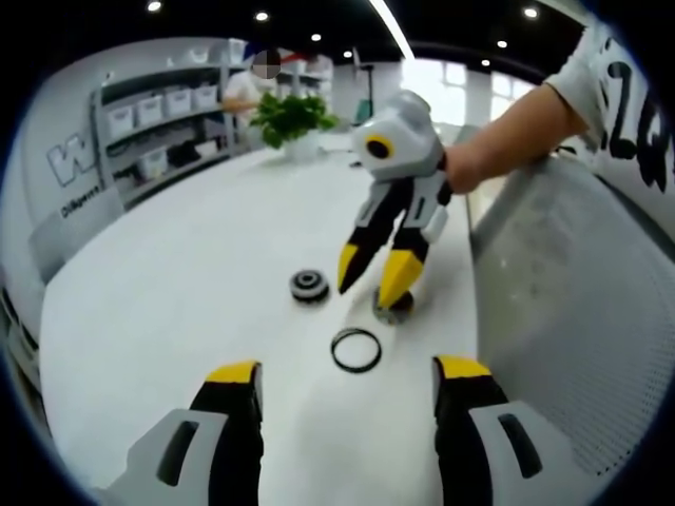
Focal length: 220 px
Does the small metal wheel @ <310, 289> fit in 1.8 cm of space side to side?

no

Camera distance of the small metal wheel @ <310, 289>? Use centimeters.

23.1

